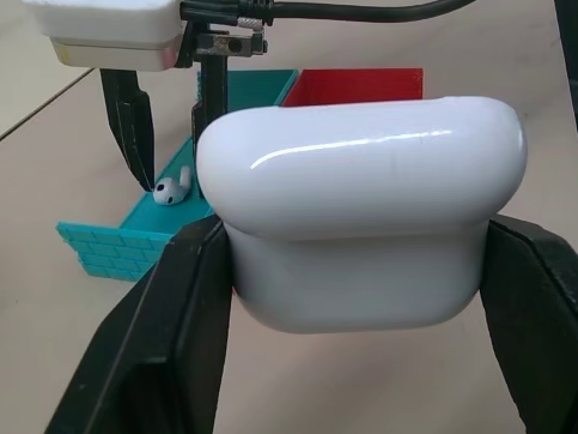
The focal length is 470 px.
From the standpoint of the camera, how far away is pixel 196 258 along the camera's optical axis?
0.078 metres

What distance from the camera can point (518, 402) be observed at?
7.6 centimetres

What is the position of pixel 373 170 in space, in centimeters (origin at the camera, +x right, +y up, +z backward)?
(1.3, 0.7, -7.1)

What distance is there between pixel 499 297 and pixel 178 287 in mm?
57

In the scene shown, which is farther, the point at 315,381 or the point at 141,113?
the point at 141,113

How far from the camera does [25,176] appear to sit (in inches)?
11.65

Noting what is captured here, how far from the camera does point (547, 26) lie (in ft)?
1.108

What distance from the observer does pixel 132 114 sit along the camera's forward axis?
0.214 m

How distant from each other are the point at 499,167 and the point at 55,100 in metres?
0.385

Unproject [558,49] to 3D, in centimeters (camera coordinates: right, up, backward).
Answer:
(18.6, 11.5, -31.1)

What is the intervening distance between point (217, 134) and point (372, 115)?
25 millimetres

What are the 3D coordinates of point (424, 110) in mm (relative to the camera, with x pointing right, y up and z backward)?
(21, 17, -73)

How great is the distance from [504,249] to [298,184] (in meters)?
0.040

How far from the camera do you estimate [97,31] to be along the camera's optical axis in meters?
0.141

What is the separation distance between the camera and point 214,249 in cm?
8.4

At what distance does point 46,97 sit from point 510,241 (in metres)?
0.394

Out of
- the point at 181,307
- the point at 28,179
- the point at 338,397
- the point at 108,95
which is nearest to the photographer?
the point at 181,307

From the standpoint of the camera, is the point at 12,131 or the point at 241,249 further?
the point at 12,131

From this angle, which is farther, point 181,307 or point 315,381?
point 315,381

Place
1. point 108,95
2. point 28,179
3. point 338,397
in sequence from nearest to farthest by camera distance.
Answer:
point 338,397 → point 108,95 → point 28,179

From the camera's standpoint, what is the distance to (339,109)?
0.251 feet

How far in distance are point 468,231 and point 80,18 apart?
0.408 ft

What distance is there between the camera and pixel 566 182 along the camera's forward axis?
8.30 inches
